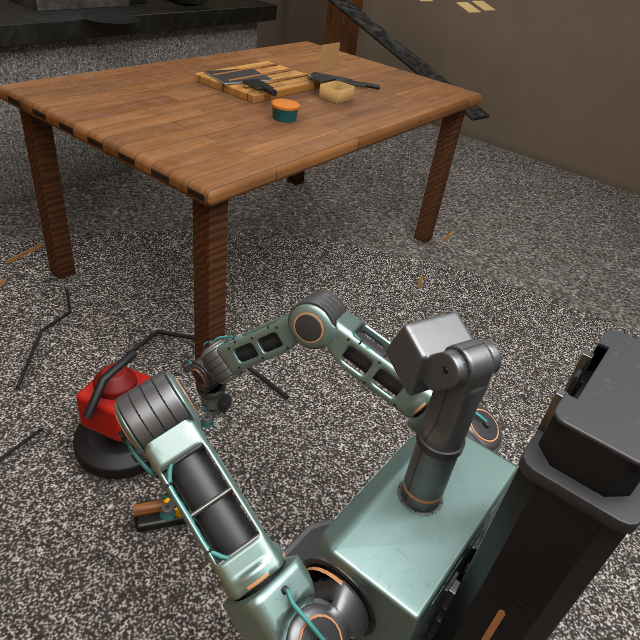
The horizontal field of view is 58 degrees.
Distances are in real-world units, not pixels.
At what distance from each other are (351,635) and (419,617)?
0.322 feet

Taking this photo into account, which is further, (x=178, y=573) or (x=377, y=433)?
(x=377, y=433)

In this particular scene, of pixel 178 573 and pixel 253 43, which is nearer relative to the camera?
pixel 178 573

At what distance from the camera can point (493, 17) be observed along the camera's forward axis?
12.581 ft

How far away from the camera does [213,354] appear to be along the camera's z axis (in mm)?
1215

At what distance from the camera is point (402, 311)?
2.373 m

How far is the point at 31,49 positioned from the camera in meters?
2.452

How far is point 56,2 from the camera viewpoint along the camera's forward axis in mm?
2514

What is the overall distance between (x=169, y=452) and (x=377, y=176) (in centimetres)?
296.0

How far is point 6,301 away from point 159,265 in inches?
23.26

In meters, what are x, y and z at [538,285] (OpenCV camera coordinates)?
(1.011, -0.160, 2.670)

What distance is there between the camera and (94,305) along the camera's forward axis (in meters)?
2.167

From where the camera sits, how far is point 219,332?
5.920 feet

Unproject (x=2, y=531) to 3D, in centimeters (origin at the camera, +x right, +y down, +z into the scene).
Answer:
(-77.9, 51.9, 141.7)

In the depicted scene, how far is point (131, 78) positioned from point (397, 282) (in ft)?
4.347

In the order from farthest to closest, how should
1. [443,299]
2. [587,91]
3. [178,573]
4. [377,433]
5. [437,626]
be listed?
[587,91] → [443,299] → [377,433] → [178,573] → [437,626]

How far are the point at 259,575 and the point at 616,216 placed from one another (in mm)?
3390

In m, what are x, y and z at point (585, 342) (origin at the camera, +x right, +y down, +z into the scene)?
(1.081, 0.092, 2.350)

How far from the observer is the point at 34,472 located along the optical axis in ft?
5.120

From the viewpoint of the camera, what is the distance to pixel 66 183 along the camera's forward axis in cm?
286.9

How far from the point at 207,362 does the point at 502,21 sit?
11.836ft

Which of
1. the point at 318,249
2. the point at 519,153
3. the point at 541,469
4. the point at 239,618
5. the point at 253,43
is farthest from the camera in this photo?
the point at 519,153

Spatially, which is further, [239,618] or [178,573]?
[178,573]
